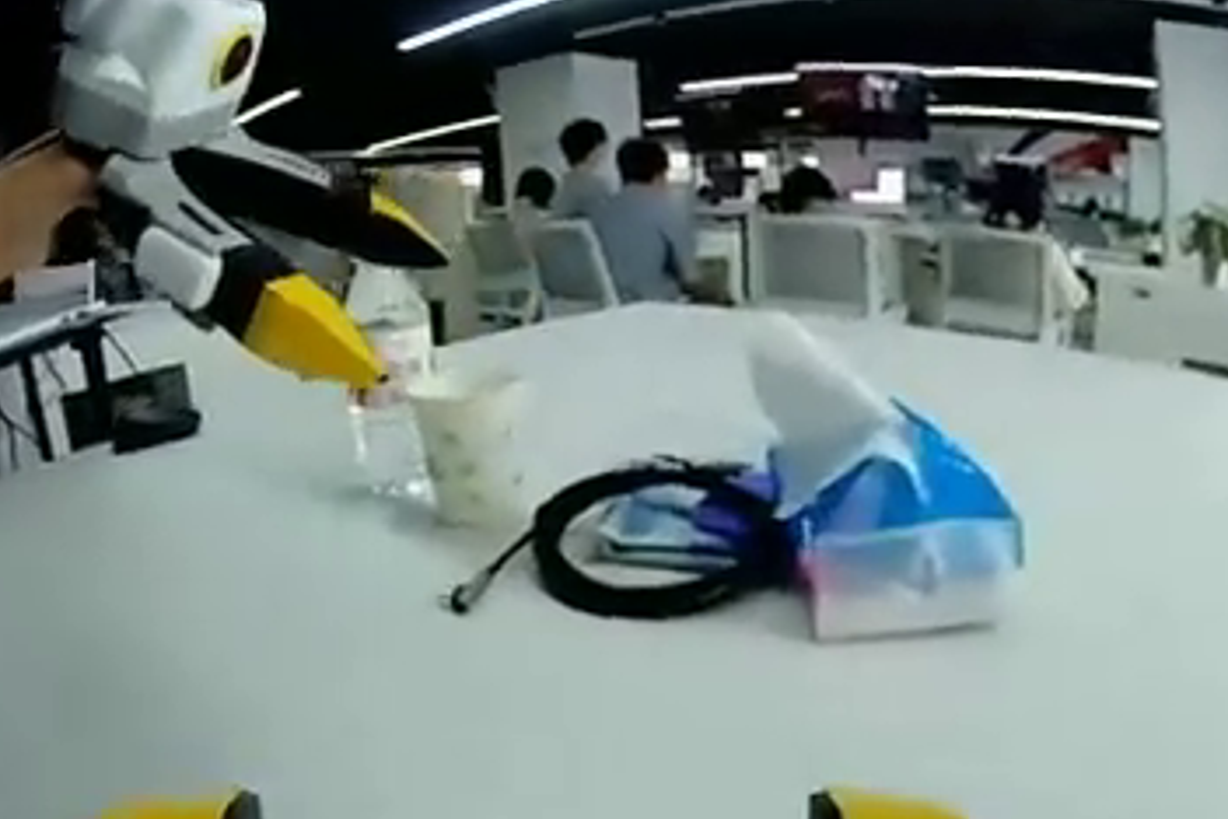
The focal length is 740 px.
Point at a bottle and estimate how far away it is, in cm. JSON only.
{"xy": [386, 302], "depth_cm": 46.7}
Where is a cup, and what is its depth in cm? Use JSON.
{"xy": [463, 407], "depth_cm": 41.5}
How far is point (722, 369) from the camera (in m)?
0.817
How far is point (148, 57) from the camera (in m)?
0.212
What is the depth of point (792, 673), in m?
0.281
